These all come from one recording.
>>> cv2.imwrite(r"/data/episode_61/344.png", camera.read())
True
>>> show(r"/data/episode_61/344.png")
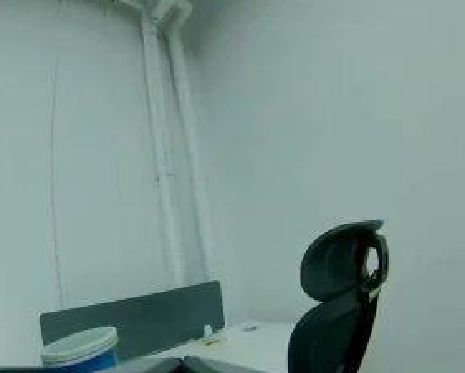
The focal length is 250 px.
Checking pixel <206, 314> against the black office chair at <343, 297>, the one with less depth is the black office chair at <343, 297>.
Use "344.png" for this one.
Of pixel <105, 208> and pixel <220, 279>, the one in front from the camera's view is pixel <105, 208>.
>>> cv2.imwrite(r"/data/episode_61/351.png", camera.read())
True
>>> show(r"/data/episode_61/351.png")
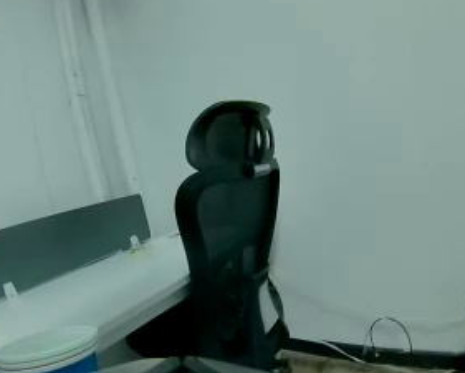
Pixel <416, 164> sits 86.1 cm from the camera.
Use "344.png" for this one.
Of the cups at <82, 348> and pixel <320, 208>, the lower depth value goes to the cups at <82, 348>.
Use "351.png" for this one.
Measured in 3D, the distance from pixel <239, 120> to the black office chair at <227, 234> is 30.2 cm.
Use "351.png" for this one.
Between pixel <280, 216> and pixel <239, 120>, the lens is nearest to pixel <239, 120>.
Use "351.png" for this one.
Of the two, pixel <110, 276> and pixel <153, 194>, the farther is pixel <153, 194>.
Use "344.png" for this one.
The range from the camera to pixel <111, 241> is 97.7 cm.
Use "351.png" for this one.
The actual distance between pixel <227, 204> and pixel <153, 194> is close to 90.5 cm.
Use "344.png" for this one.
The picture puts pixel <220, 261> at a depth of 124.1 cm.
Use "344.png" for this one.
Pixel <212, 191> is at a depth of 138.7 cm.
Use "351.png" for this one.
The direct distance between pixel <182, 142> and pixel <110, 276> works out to 80.5 cm.
